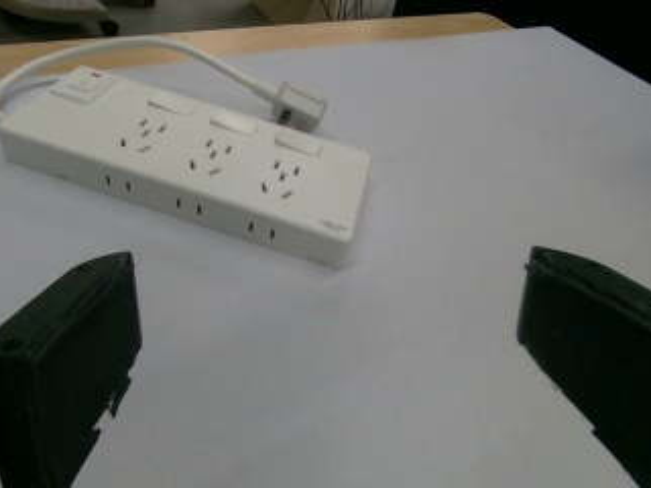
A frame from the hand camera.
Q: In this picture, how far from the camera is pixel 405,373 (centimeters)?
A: About 22.2 cm.
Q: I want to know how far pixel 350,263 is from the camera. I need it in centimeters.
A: Its depth is about 26.2 cm.
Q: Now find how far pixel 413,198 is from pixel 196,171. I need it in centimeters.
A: It comes to 15.2 cm.
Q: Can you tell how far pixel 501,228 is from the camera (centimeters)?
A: 31.6 cm.
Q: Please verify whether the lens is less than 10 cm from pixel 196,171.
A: No.
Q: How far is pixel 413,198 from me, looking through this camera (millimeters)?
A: Pixel 413,198 sits about 316 mm away.
